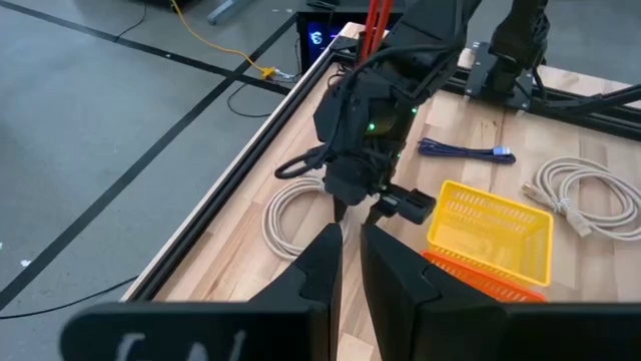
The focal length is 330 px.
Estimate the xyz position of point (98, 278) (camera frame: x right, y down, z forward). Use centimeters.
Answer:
(-93.0, 39.0, 133.0)

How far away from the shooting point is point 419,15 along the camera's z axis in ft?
1.101

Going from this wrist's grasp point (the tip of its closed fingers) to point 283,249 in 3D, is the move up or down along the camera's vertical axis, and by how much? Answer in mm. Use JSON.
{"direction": "down", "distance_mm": 78}

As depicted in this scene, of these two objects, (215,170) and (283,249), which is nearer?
(283,249)

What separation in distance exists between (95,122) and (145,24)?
4.033ft

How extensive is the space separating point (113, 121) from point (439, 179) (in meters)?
2.052

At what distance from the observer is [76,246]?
142.5 cm

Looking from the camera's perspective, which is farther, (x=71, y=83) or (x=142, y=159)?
(x=71, y=83)

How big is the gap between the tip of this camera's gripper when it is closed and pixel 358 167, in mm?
255

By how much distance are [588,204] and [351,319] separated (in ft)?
1.431

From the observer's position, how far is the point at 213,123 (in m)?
1.931

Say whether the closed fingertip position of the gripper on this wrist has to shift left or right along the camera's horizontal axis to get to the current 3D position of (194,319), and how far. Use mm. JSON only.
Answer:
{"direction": "left", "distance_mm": 24}

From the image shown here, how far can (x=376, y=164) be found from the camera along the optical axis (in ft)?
1.165

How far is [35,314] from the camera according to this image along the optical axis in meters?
1.245

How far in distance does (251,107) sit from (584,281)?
6.145ft

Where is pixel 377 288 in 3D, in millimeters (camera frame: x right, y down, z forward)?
(14, 27, 85)

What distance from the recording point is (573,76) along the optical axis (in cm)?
72.2

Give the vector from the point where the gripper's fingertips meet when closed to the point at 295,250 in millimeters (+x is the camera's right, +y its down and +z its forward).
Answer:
(-50, 79, 371)

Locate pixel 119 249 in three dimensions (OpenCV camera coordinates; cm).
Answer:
(-89.4, 28.6, 141.3)

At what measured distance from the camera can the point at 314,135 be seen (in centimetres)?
62.6

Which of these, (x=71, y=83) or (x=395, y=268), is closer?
(x=395, y=268)

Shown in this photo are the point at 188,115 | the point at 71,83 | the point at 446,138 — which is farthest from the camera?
the point at 71,83

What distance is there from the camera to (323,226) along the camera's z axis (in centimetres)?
50.6

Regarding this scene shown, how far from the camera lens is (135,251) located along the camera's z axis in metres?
1.405

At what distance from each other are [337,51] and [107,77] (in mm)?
2161

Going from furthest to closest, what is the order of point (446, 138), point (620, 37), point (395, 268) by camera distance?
point (620, 37) → point (446, 138) → point (395, 268)

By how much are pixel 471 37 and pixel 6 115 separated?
10.312ft
